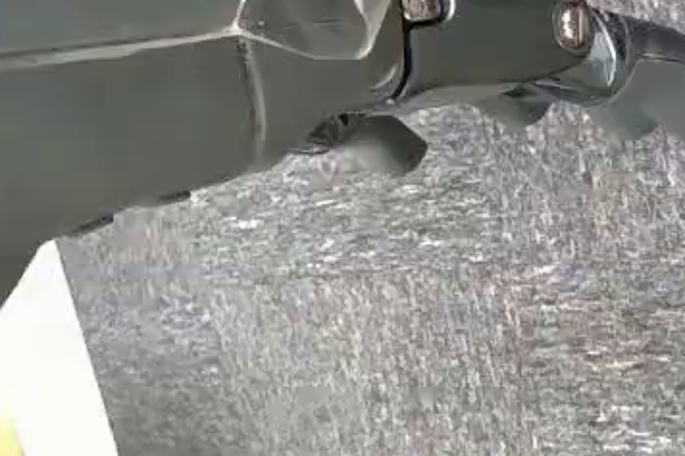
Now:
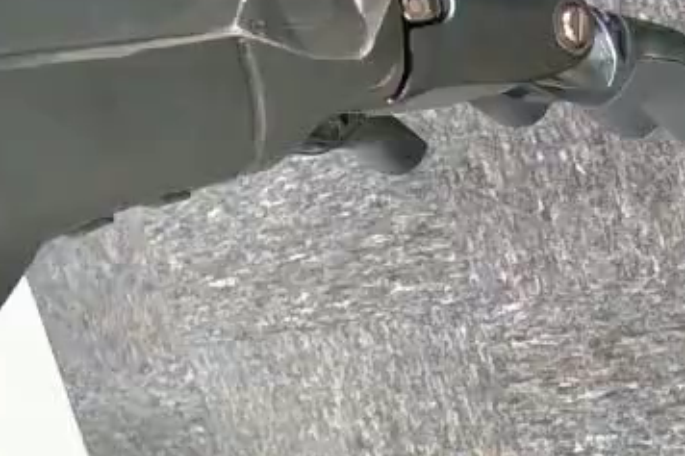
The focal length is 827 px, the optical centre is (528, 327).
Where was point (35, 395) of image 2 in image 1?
[48, 325]
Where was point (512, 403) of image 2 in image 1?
[537, 367]
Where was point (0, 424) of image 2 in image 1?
[12, 352]
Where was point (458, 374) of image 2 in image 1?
[483, 334]
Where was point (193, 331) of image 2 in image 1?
[212, 271]
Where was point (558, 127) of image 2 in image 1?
hidden
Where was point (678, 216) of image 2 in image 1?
out of view
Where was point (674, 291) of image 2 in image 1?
out of view
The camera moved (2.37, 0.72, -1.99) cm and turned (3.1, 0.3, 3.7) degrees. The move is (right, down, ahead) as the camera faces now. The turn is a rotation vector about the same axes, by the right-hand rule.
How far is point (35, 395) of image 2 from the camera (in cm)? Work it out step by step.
In image 1: (48, 325)
Lens distortion: small
With the camera's turn undone = (48, 325) rotated by (-3.1, -0.3, -3.7) degrees = (43, 401)
Parallax in x = 43 - 35 = 8 px, too small to triangulate
Estimated depth ≈ 123.6 cm
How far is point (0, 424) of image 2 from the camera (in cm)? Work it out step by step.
In image 1: (12, 352)
Lens distortion: small
With the camera's turn undone = (12, 352) rotated by (-3.1, -0.3, -3.7) degrees = (8, 431)
Parallax in x = 8 - 0 = 8 px, too small to triangulate
Estimated depth ≈ 119.8 cm
